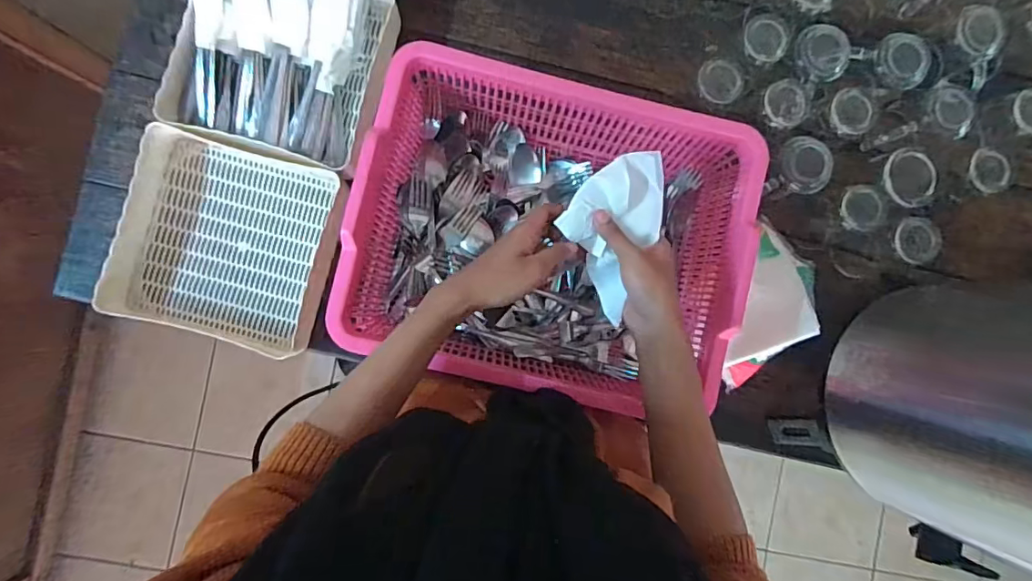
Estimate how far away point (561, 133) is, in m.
0.488
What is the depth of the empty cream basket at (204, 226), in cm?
58.4
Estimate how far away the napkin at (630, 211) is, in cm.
46.2
